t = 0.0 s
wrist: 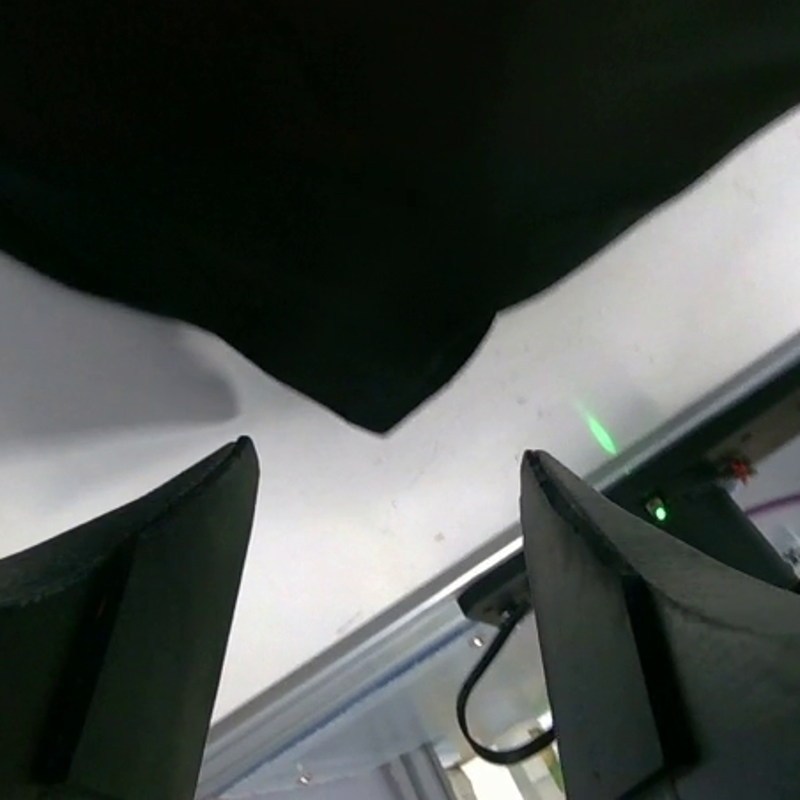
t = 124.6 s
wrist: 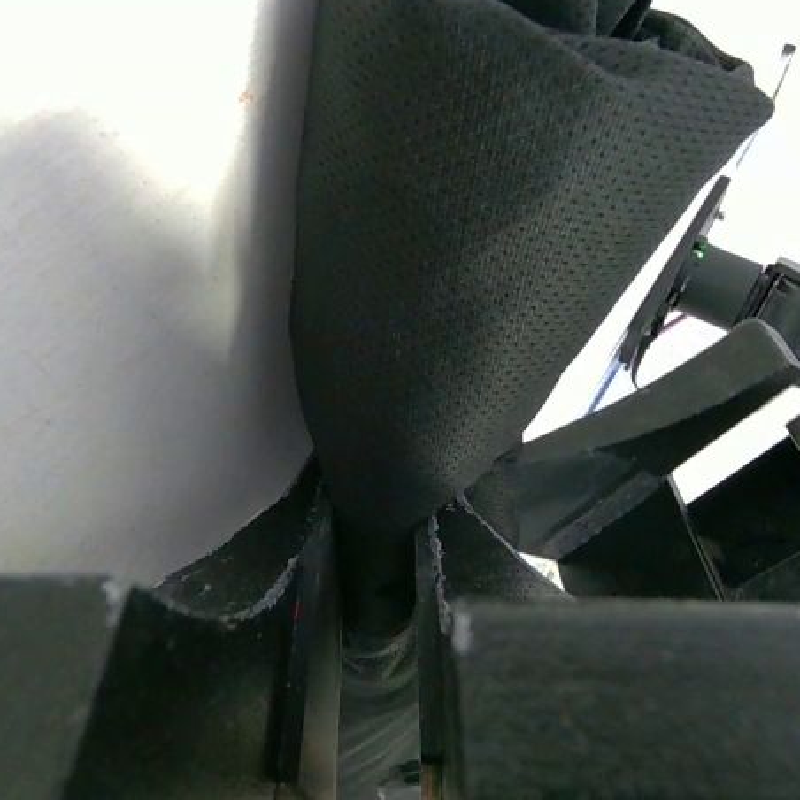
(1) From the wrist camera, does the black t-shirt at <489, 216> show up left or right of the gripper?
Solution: right
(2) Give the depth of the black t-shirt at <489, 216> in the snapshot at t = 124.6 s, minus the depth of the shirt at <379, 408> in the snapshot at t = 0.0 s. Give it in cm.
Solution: -7.6 cm
